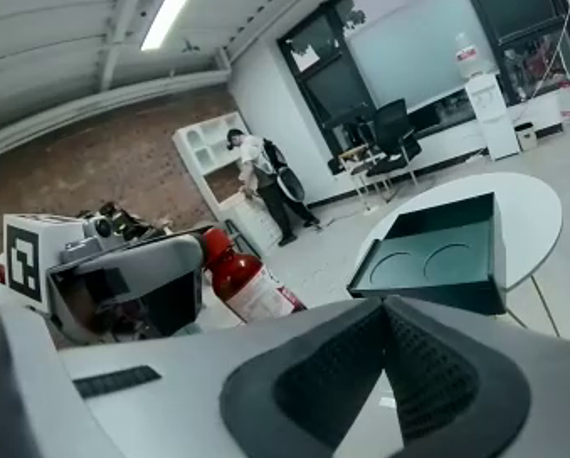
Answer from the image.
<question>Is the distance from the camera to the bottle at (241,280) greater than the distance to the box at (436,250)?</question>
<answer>no</answer>
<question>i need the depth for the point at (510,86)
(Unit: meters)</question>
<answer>1.66m</answer>
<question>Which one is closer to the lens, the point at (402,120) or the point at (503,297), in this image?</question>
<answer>the point at (503,297)</answer>
